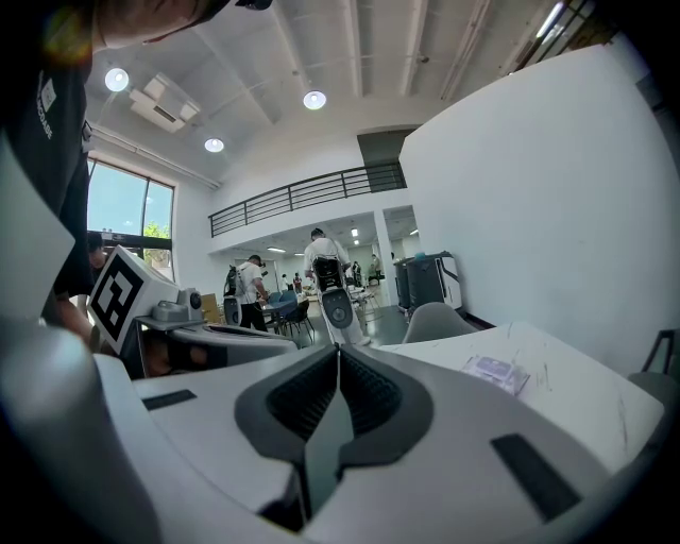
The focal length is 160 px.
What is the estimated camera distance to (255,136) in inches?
152.72

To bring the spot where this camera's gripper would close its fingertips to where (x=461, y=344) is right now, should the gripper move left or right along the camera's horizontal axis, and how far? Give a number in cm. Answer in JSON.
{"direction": "right", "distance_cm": 47.8}

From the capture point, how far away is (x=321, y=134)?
12.043ft

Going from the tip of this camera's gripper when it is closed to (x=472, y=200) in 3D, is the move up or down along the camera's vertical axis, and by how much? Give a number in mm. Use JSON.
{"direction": "up", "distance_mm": 844}

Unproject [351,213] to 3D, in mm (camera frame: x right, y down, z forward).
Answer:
(247, -1322, 3692)

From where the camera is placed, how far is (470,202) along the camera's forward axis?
4.967 ft

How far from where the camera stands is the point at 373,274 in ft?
18.96

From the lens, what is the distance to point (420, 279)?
2072 mm

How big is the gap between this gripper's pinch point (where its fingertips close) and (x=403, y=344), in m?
0.66

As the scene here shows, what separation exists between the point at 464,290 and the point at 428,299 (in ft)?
1.93

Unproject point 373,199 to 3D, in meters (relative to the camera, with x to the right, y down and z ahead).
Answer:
(0.777, -1.653, 3.608)

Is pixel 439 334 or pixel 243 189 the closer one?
pixel 439 334

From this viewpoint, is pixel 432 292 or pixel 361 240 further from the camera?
pixel 361 240

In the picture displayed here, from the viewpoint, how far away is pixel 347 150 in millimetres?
3683

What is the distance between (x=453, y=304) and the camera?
1.93m

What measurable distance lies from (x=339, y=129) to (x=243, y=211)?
358.5 cm

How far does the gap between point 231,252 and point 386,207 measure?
17.838 ft

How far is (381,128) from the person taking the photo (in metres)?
3.44

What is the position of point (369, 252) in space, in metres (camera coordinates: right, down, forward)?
(1.078, -0.620, 6.009)

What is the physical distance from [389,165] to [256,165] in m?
3.81

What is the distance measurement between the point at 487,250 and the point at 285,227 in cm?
401.2

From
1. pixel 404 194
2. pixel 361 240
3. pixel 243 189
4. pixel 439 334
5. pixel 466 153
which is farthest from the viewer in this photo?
pixel 361 240

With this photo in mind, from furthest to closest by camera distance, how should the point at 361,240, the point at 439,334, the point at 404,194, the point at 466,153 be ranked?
the point at 361,240 → the point at 404,194 → the point at 466,153 → the point at 439,334

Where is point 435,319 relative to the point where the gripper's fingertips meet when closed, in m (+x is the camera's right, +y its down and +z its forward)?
(0.585, 0.258, 0.774)

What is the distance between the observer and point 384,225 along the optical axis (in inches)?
141.62

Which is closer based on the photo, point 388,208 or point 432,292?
point 432,292

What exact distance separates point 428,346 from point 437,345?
0.04 m
